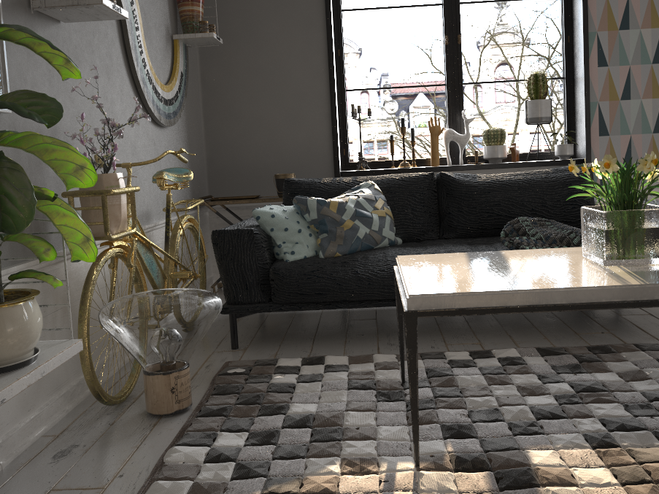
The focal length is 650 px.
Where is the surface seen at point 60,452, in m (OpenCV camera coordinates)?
(-0.86, 0.66, 2.13)

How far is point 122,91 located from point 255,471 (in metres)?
2.07

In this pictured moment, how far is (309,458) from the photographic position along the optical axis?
75.8 inches

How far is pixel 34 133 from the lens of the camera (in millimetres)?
1751

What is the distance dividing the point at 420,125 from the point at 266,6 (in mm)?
31159

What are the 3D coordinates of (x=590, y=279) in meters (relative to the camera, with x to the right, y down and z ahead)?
(0.74, 0.09, 1.82)

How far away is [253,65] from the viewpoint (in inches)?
180

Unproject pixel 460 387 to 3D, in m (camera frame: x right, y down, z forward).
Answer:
(0.49, 0.52, 2.43)

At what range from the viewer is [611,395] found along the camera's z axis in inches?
88.4

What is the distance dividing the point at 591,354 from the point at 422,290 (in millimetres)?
1263

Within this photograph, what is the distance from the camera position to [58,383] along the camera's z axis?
8.02 ft

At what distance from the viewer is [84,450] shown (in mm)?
2132

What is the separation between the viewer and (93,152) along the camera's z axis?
8.06ft

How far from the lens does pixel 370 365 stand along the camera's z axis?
2.73 meters

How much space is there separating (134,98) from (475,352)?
5.94 feet

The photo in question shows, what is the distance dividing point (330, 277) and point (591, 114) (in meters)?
2.59

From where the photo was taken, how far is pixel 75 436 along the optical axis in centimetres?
225

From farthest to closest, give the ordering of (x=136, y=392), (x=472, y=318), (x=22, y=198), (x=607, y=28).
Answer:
(x=607, y=28) → (x=472, y=318) → (x=136, y=392) → (x=22, y=198)

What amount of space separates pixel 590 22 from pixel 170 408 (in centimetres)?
382

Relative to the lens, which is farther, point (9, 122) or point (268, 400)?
point (268, 400)

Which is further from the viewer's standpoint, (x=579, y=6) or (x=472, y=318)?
(x=579, y=6)

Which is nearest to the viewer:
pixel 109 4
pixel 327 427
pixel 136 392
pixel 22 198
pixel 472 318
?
pixel 22 198

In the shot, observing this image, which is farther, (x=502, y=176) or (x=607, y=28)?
(x=607, y=28)
